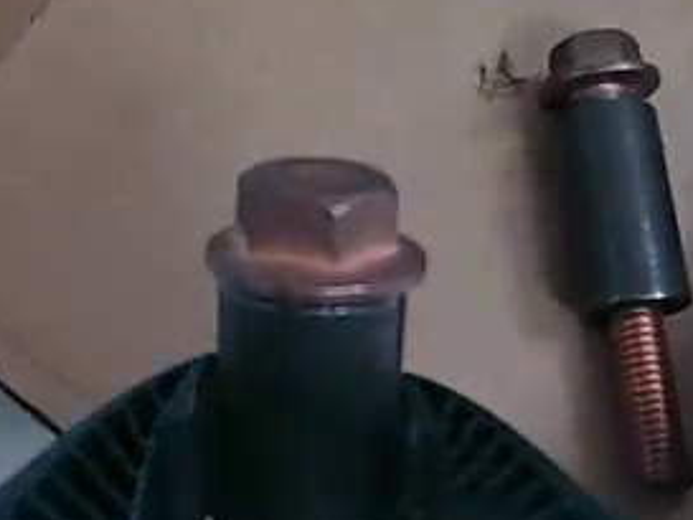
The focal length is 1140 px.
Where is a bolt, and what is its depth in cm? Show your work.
Location: (615, 148)
Endpoints: (592, 32), (653, 484)
Size in the image = √((653 − 592)² + (484 − 32)²) = 456 px
True size ≈ 7.8 cm
Depth = focal length × true size / size in the image = 1140 × 7.8 / 456 = 19.5 cm
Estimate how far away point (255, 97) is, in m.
0.22
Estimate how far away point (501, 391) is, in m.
0.20
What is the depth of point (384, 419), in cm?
11.5
